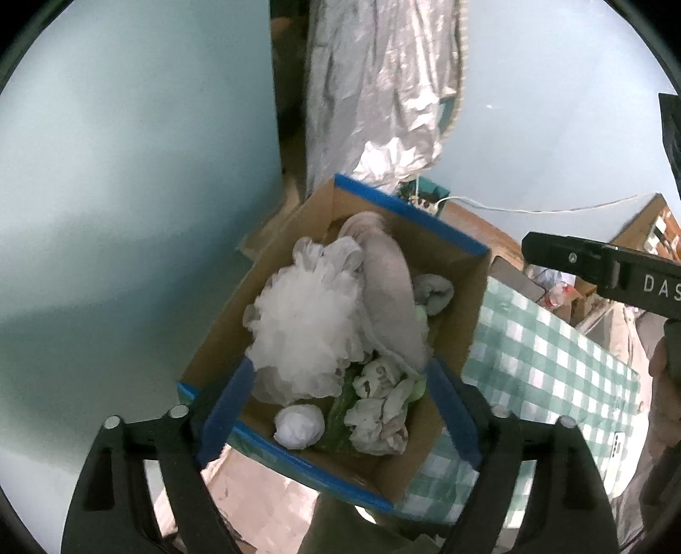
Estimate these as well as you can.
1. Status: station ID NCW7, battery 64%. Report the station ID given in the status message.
The station ID is NCW7.
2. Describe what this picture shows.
A black two-fingered gripper is above an open cardboard box with blue edges that holds a white mesh puff, grey fabric items and crumpled pieces, next to a green and white checked cloth.
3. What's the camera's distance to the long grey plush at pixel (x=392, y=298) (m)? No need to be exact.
0.22 metres
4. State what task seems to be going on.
The gripper seems to be picking items out of a box or putting them into it.
